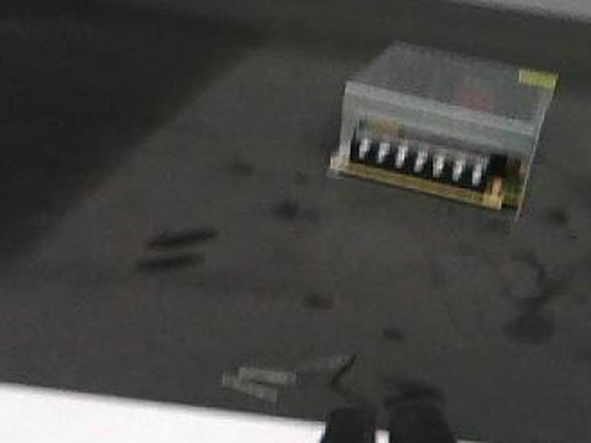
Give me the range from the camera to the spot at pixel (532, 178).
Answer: 46.8 cm.
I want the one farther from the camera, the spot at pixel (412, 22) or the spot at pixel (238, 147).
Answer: The spot at pixel (412, 22).
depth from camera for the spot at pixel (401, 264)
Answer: 36.1 cm.
